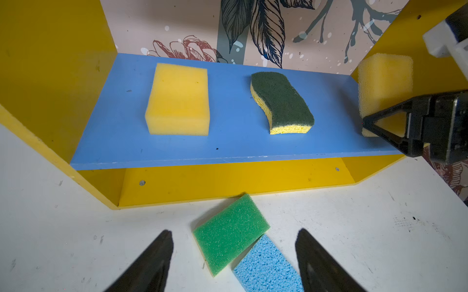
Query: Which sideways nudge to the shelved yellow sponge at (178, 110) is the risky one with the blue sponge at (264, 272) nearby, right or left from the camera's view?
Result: right
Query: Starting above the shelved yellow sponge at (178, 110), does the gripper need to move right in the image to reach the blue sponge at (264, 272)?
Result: yes
